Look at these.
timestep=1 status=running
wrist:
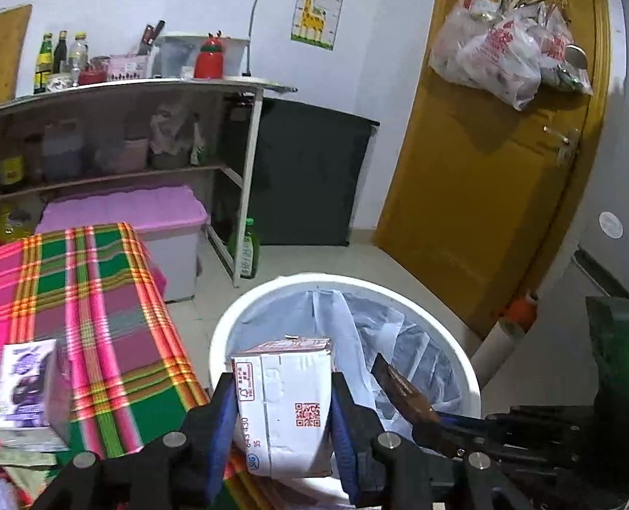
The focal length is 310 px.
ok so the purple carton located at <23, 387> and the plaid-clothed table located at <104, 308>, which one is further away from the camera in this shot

plaid-clothed table

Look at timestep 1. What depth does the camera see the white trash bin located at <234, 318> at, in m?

0.25

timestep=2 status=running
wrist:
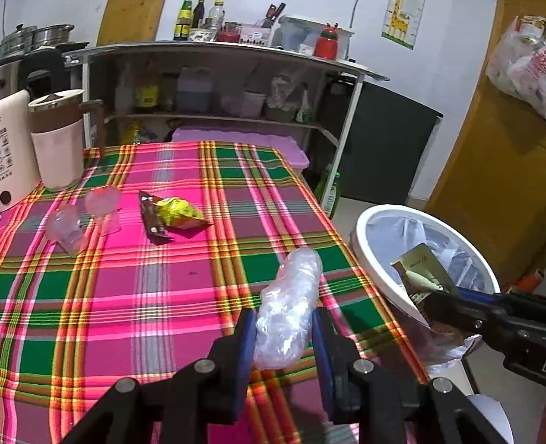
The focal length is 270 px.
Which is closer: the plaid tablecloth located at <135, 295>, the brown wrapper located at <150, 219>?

plaid tablecloth

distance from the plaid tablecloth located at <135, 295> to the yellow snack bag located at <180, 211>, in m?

0.09

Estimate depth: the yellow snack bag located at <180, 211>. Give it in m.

0.25

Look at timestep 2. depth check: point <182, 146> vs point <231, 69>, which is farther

point <231, 69>

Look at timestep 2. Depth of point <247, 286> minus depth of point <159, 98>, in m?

-0.81

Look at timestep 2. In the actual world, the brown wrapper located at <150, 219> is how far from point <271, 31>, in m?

1.16

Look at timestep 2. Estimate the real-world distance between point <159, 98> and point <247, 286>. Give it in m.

1.13

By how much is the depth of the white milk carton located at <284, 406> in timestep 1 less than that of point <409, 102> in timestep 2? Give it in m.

1.08

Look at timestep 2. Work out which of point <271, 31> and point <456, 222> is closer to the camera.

point <271, 31>

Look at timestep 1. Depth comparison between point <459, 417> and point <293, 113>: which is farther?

point <293, 113>

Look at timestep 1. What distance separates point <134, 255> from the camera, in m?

0.31

